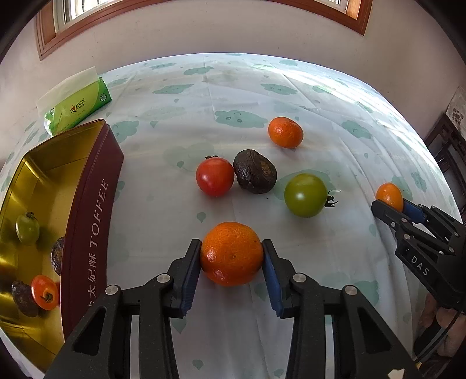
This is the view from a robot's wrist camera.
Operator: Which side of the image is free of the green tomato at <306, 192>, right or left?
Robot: left
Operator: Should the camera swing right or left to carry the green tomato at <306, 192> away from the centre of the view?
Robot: left
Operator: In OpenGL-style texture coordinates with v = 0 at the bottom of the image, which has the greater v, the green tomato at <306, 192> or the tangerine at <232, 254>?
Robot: the green tomato
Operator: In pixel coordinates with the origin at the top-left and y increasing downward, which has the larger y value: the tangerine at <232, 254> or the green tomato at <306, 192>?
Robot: the tangerine
